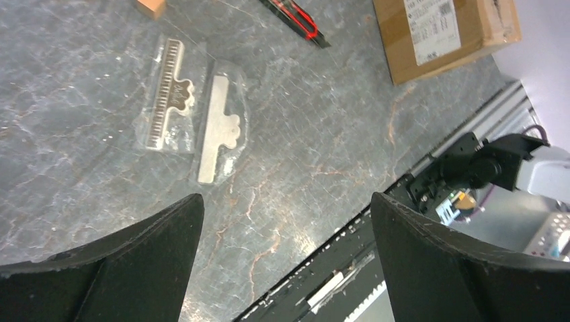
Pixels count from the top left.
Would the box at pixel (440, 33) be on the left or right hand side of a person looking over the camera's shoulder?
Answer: right
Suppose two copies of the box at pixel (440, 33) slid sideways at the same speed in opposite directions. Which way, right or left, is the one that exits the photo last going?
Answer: left
